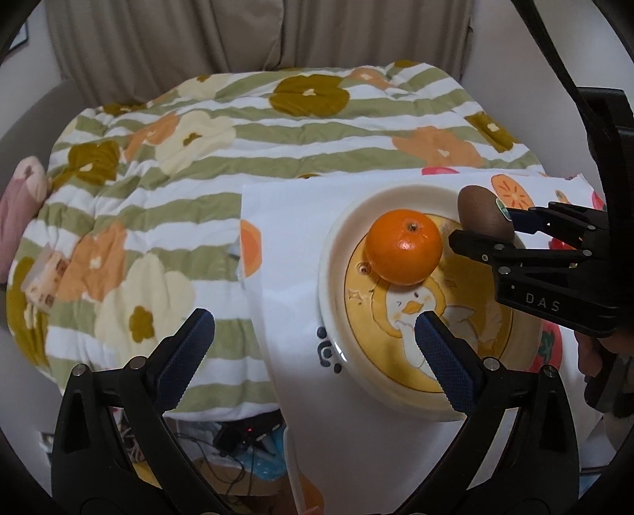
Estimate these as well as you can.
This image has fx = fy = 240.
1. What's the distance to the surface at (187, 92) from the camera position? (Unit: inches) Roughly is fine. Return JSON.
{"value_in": 31}
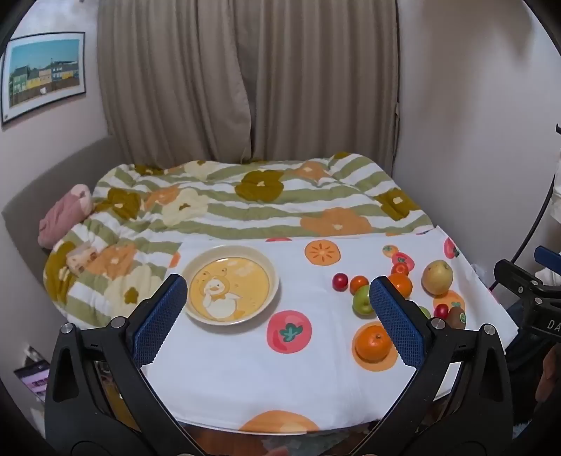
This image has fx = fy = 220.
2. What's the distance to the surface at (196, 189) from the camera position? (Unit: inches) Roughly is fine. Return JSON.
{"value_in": 42}
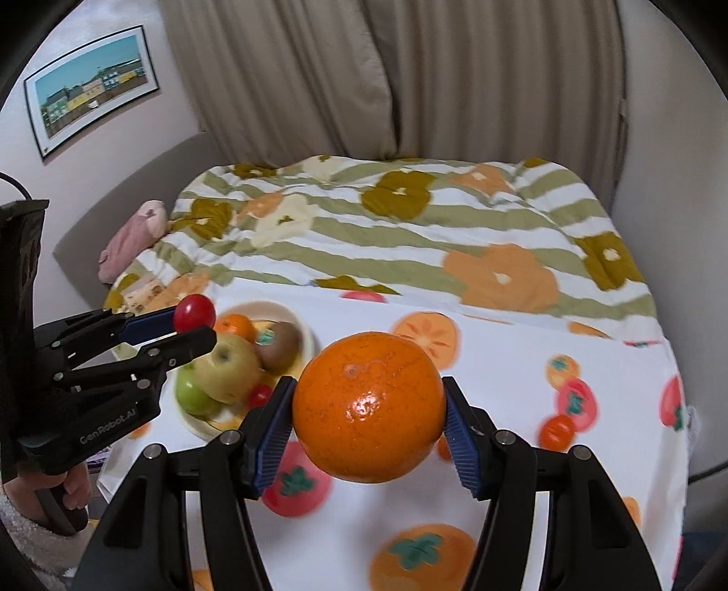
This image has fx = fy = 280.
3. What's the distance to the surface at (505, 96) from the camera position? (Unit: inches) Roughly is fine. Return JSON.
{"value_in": 30}
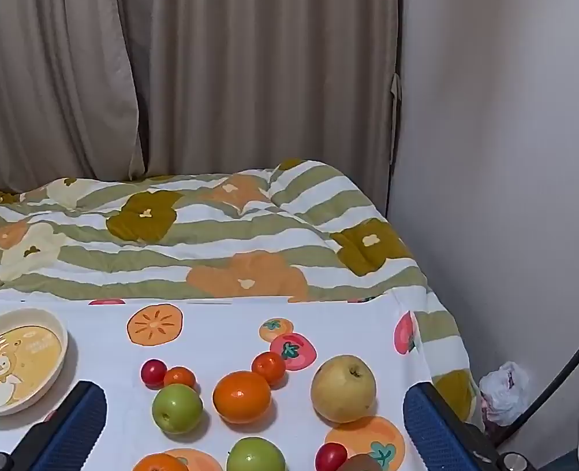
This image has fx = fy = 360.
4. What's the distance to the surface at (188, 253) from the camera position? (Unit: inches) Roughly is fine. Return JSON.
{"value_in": 36}
